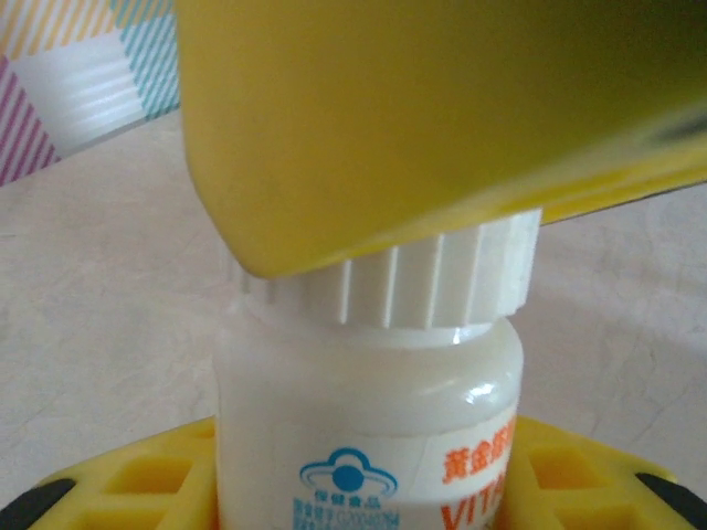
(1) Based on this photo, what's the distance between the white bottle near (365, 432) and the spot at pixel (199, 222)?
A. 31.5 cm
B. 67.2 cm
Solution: A
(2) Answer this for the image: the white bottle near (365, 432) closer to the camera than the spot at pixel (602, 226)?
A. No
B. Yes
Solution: B
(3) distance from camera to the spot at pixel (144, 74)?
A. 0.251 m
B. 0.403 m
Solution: B
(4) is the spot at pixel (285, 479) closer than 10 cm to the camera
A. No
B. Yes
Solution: B
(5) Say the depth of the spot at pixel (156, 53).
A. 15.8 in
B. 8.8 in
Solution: A
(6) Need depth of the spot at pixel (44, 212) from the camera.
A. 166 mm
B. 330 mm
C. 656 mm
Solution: B
